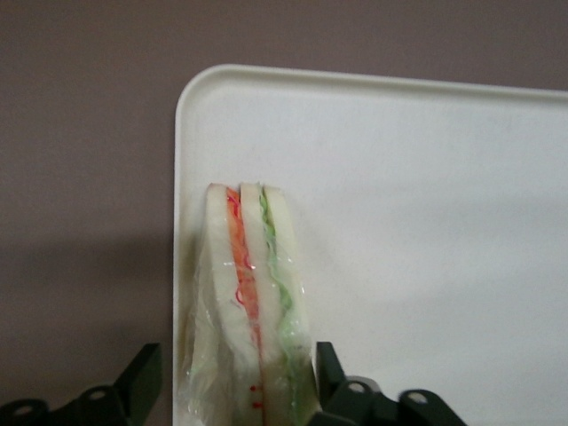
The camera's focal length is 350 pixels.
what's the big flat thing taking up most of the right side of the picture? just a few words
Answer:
a white tray with rounded corners
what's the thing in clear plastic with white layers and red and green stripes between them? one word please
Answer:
sandwich
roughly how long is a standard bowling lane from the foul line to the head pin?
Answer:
it's about 60 feet, or a bit over 18 meters.
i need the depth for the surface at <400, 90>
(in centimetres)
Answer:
About 24.7 centimeters
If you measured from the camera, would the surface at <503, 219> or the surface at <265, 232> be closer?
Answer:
The surface at <265, 232>
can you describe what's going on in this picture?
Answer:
a wrapped sandwich with red and green fillings sits near the left edge of a white tray. the tray is on a plain brownish surface, and two black gripper fingers reach in from the bottom of the picture.
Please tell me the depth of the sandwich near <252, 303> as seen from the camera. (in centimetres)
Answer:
About 15.7 centimeters
